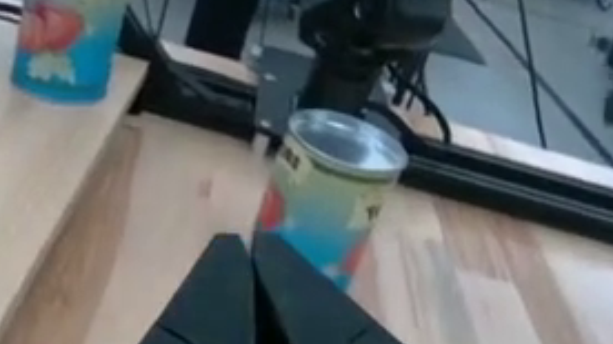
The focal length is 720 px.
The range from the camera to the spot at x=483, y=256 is 552 millimetres.
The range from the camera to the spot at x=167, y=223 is 455 millimetres.
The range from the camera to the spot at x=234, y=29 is 1018 millimetres.
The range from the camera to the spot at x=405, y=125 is 650 millimetres.
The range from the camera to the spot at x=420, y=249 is 532 millimetres.
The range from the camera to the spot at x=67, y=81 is 440 millimetres.
